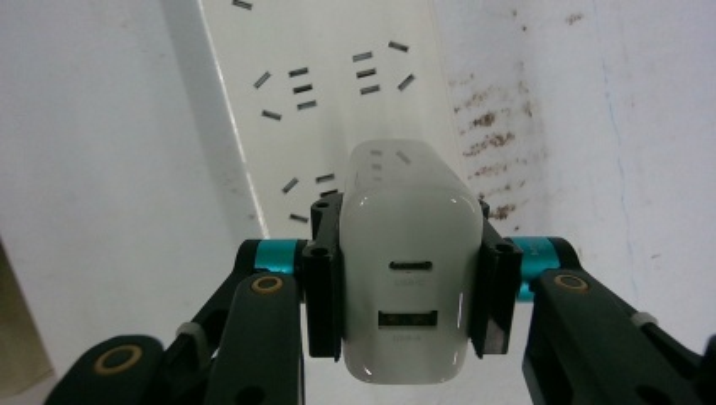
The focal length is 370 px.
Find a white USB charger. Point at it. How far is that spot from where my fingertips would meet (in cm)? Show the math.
Where the fingertips would meet: pixel (386, 223), depth ≈ 11.2 cm
White USB charger: pixel (407, 279), depth ≈ 7.9 cm
Ahead = object depth - fingertip depth = 7.9 - 11.2 = -3.3 cm
Right of the fingertips ≈ 0.2 cm
Down from the fingertips ≈ 1.0 cm
Distance = sqrt(ahead^2 + right^2 + down^2) = sqrt((-3.3)^2 + 0.2^2 + 1.0^2) = 3.5 cm
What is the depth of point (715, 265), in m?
0.185
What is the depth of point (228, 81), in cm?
14.0
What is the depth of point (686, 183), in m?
0.178
